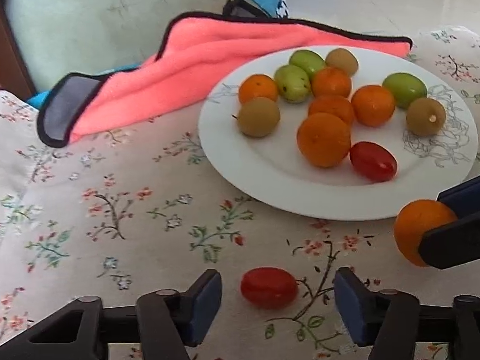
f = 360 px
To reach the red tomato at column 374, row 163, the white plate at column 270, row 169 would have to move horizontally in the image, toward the right.
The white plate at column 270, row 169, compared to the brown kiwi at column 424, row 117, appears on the left side in the image.
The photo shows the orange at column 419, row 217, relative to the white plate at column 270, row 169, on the right.
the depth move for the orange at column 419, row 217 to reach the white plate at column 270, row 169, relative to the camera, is farther
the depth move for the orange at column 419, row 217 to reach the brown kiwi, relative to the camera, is farther
